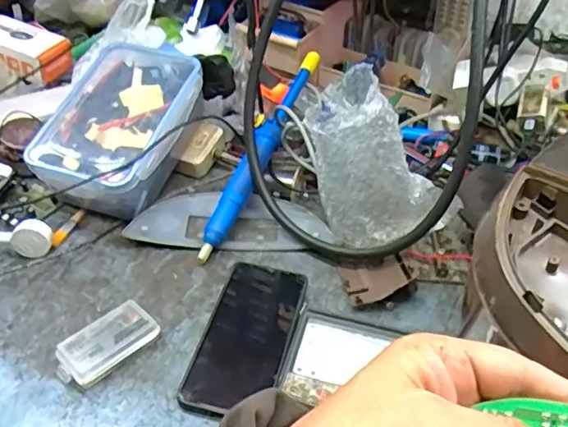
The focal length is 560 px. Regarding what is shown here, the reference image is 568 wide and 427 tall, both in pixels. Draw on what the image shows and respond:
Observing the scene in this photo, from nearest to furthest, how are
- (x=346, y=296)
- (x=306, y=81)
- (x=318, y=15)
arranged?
1. (x=346, y=296)
2. (x=306, y=81)
3. (x=318, y=15)

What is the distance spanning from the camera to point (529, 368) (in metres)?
0.248

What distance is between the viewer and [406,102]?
30.20 inches

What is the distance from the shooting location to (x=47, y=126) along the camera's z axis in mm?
622

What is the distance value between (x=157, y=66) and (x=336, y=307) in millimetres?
398

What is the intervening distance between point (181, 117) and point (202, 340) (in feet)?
0.855

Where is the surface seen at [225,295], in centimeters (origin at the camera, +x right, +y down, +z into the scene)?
(-5.7, 7.9, 54.4)

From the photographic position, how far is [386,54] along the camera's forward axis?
84.8 centimetres

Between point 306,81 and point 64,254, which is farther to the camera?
point 306,81

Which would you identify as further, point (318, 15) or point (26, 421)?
point (318, 15)

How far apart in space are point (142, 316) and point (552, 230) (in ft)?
1.158

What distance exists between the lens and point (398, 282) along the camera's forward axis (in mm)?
540

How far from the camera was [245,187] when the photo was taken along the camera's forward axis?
24.97 inches

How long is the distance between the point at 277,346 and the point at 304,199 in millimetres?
217

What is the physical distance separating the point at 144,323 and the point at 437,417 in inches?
13.65

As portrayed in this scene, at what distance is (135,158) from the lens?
591mm

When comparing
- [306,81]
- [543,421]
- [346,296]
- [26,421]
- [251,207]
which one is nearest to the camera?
[543,421]

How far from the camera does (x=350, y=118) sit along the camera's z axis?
1.579 ft

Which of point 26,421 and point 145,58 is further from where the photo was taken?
point 145,58

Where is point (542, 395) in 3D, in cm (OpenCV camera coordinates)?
(11.2, 7.9, 24.4)

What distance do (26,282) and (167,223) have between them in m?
0.154

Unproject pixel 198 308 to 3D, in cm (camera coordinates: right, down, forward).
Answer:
(-8.3, 9.2, 54.6)

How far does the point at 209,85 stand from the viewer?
2.299 feet
